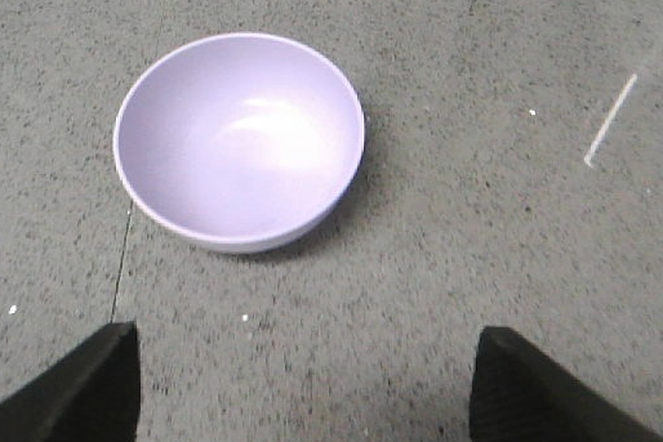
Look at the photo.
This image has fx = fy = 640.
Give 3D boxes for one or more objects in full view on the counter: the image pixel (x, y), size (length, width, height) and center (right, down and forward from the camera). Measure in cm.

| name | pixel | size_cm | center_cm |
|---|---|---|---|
| light purple bowl | [228, 142] | [13.0, 12.7, 5.8] | [-4.9, -3.7, 36.2] |

